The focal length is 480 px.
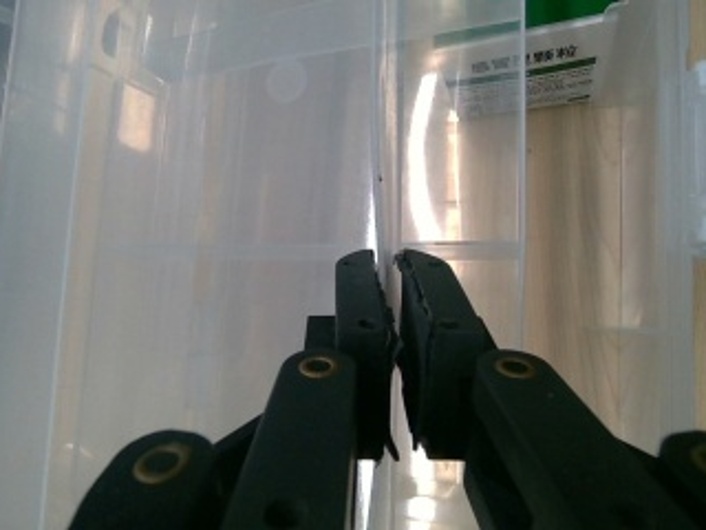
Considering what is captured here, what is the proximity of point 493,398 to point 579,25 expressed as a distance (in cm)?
18.7

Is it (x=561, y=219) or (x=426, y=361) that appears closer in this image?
(x=426, y=361)

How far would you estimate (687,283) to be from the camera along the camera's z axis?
6.26 inches

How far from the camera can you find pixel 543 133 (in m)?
0.272

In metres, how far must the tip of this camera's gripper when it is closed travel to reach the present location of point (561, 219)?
0.188

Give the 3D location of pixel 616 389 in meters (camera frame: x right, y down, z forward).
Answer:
(0.134, 0.063, 0.246)

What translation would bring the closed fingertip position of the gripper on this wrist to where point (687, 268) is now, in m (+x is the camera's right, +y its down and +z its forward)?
(0.102, -0.005, 0.046)

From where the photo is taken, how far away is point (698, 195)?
0.528 feet

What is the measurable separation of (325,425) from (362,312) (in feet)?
0.098

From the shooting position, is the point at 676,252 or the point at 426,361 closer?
the point at 426,361

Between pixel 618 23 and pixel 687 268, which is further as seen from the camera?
pixel 618 23

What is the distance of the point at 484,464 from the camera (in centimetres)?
7.3

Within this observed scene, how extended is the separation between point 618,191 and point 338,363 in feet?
0.776

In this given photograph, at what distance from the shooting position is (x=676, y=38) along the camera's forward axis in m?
0.169

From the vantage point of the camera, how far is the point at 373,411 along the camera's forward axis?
84mm

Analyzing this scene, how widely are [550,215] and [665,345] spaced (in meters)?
0.120

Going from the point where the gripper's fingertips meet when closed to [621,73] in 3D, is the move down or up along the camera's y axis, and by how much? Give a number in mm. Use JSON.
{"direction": "up", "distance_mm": 97}

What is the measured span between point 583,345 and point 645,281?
45mm

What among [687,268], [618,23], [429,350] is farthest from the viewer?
[618,23]

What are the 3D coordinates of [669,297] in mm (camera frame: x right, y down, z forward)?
(106, 11, 163)

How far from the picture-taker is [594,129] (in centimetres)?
26.3

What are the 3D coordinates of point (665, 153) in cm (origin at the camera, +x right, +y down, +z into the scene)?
(11.0, -3.9, 17.1)

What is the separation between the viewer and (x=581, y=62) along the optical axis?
0.727ft

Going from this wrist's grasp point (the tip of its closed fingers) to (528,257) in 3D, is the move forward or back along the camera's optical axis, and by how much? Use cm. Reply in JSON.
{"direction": "forward", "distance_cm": 15.5}

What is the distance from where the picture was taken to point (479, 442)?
7.5 centimetres

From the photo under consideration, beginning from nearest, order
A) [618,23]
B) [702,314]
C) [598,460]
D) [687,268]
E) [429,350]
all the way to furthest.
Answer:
[598,460]
[429,350]
[687,268]
[618,23]
[702,314]

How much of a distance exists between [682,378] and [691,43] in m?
0.194
